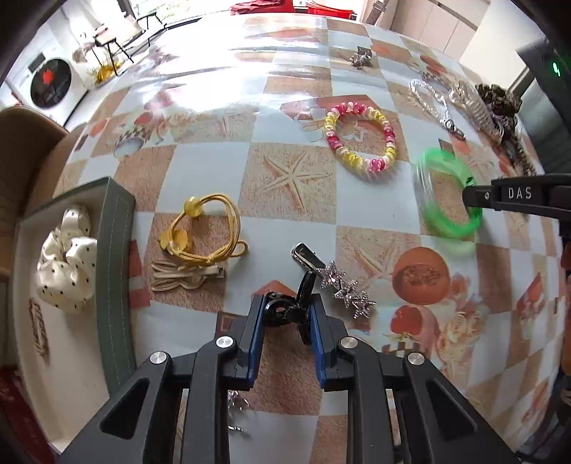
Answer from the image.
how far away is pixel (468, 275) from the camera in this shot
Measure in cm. Pixel (468, 275) sits about 13.4 cm away.
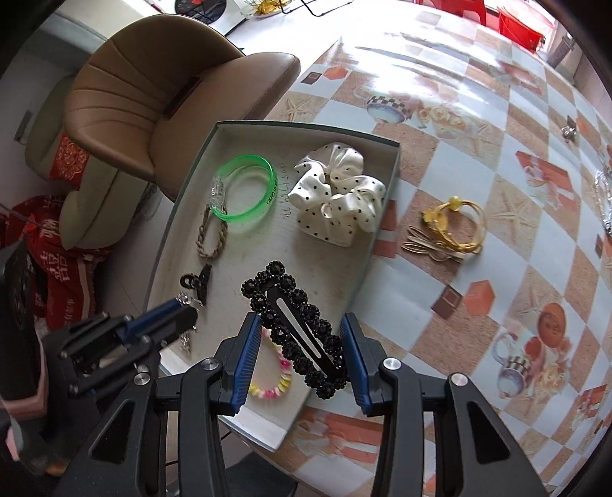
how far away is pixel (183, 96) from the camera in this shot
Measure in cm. Pixel (183, 96) sits about 52.0 cm away.
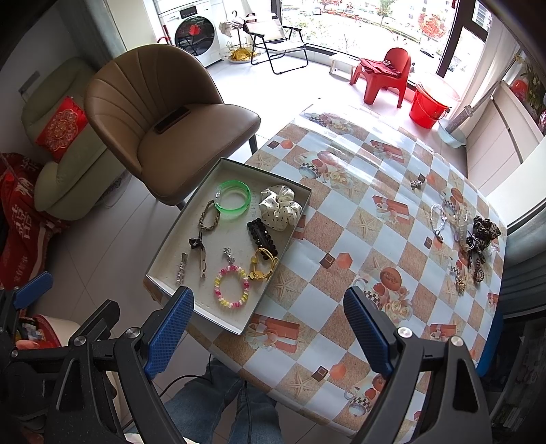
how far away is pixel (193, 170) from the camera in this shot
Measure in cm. Pixel (193, 170) sits about 62.3 cm away.
